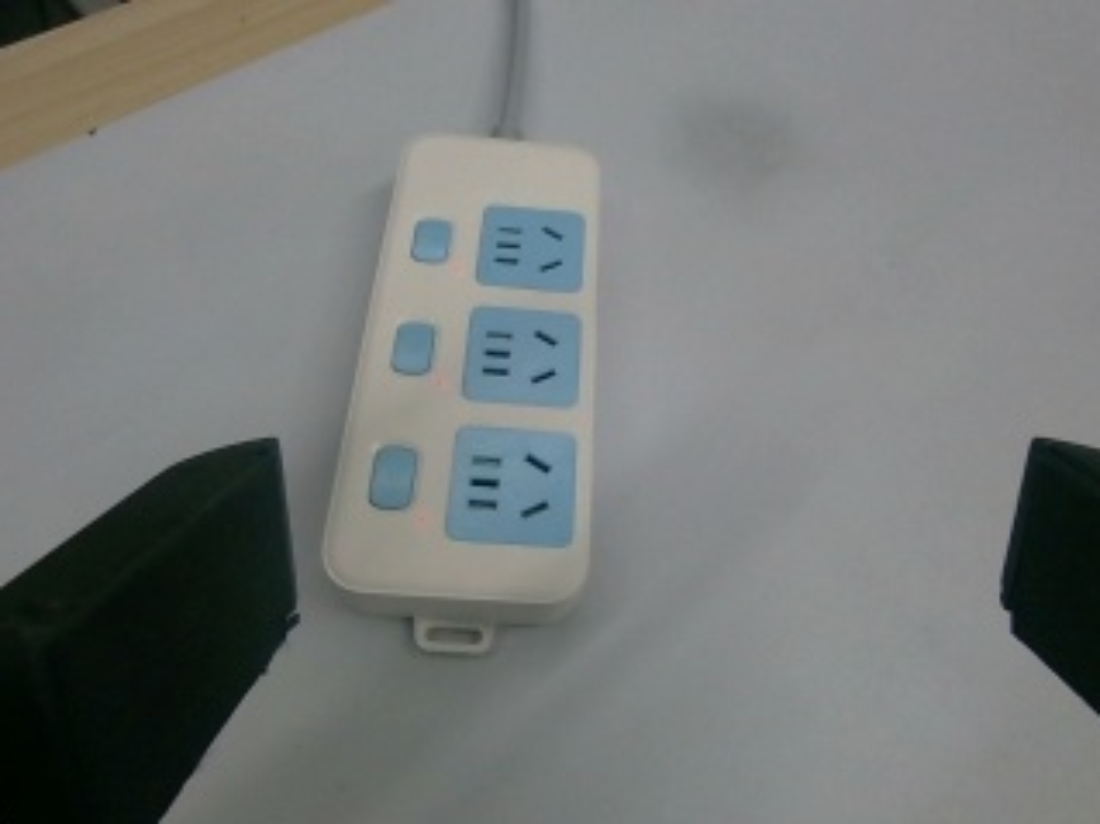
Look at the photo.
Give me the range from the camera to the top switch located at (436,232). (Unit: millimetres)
244 millimetres or so.
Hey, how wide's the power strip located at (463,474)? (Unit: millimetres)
That'd be about 69 millimetres.
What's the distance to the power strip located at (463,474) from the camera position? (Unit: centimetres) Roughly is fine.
It's 21 centimetres away.
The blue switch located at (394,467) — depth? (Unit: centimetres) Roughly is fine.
21 centimetres, roughly.
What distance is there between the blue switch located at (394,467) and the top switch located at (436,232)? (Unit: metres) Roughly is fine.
roughly 0.08 metres
